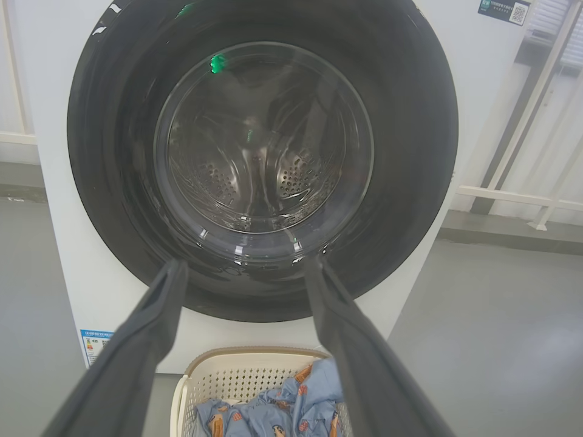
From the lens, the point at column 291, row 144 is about 0.408 m away.
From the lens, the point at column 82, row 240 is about 0.387 m away.
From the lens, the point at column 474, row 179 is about 1.355 m away.
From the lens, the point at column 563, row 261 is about 1.368 m away.
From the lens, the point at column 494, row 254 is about 1.315 m away.
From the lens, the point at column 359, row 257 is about 0.437 m away.
